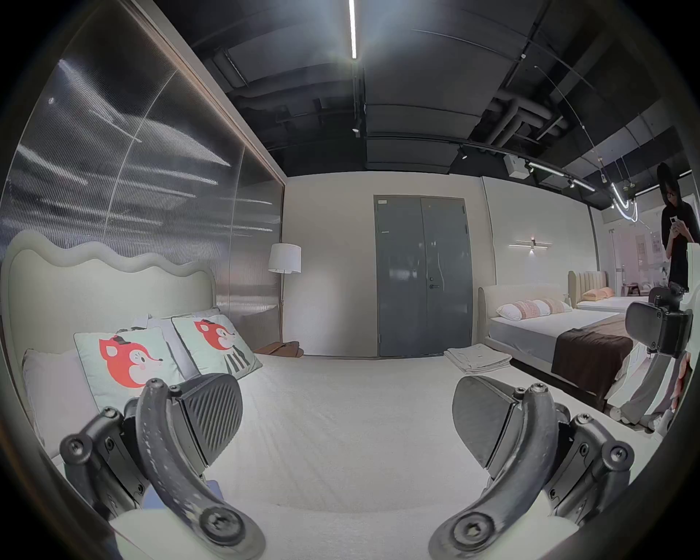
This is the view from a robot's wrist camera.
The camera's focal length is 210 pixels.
Checking: how far is the spot at pixel (422, 183) from my camera right now, in meters? Roughly is fine. -> 2.9
Determine whether the spot at pixel (300, 184) is positioned farther from the camera than the spot at pixel (308, 372). True or false? -> True.
How far into the scene is the spot at pixel (485, 305), counting from the camera, in meters? Roughly is fine. -> 2.5
what is distance of the spot at pixel (385, 105) to the camera
(in meters) Roughly is fine. -> 1.6
The spot at pixel (380, 201) — depth, in meters? Roughly is fine. -> 2.9
The spot at pixel (291, 365) is how far from the camera, in meters? Roughly is fine. -> 1.1
